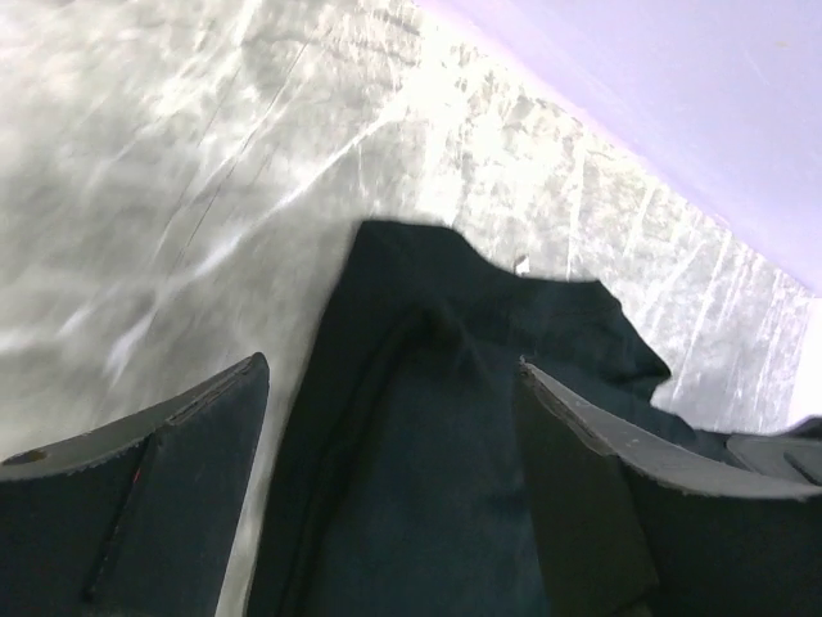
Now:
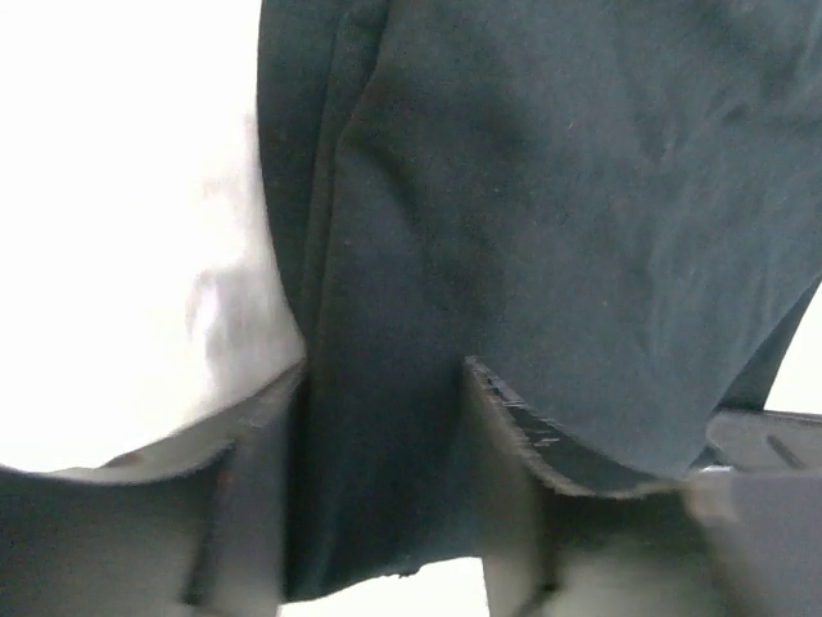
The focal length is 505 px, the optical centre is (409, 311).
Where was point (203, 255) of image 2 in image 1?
out of view
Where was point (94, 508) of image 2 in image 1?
on the gripper
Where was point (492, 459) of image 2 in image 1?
on the gripper
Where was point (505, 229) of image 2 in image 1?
out of view
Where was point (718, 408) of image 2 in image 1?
out of view
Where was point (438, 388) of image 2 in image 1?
out of view
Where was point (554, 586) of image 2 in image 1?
on the gripper
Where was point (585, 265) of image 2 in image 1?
out of view
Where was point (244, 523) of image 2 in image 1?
on the gripper
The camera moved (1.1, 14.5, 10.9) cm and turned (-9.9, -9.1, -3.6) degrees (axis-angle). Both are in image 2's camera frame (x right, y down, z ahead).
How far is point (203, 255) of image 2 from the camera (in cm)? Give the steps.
Same point in image 1: out of view, so can't triangulate
Depth ≈ 12.9 cm
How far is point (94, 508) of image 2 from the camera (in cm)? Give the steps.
Same point in image 1: it moves with the camera, so can't triangulate
Depth ≈ 4.6 cm
